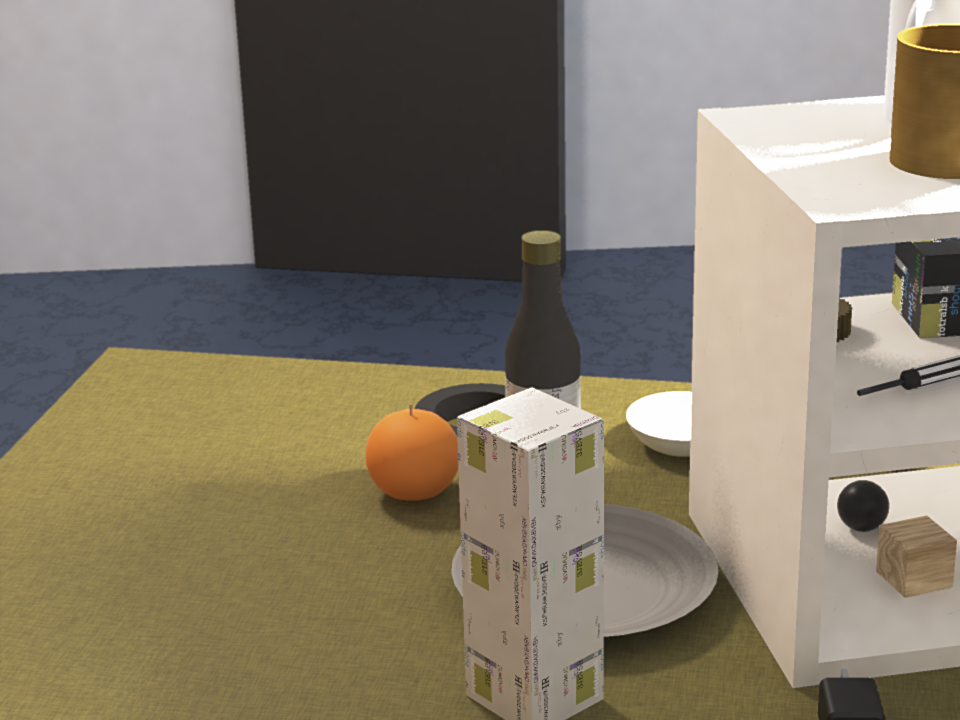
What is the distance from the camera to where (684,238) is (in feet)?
15.703

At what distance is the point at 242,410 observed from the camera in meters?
1.716

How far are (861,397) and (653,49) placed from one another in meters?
3.390

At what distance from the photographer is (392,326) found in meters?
4.348

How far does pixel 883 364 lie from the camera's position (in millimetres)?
1341

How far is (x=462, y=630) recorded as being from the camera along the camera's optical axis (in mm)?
1360

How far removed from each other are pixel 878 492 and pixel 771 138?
29.9 centimetres

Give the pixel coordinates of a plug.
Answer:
(849,699)

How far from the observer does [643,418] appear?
1.643m

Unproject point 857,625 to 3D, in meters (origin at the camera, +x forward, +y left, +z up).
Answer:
(1.320, -0.267, -0.188)

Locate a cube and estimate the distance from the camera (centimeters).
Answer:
[916, 556], 134.1 centimeters

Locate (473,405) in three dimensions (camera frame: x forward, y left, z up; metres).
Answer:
(1.689, 0.006, -0.041)

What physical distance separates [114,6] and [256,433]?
3.024 metres

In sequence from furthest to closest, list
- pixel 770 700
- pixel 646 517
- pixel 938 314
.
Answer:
pixel 646 517, pixel 938 314, pixel 770 700

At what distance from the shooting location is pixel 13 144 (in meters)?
4.597

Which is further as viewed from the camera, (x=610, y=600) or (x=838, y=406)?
(x=610, y=600)

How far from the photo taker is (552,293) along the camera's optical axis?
57.12 inches

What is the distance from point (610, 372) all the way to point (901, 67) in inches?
112.99

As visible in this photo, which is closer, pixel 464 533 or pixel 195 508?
pixel 464 533
